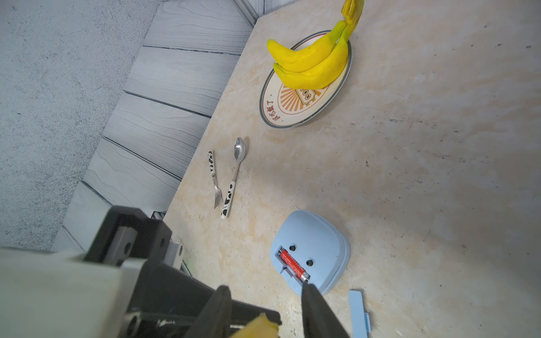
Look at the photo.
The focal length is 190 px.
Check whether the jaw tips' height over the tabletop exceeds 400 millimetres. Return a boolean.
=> False.
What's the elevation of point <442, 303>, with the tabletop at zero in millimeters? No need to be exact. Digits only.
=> 0
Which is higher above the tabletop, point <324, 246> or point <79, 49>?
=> point <79, 49>
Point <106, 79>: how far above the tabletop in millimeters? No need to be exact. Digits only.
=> 249
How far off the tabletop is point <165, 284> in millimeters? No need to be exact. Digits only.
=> 220
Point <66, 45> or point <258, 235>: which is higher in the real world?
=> point <66, 45>
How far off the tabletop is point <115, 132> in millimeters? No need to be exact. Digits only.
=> 189
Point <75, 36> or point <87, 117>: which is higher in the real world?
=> point <75, 36>
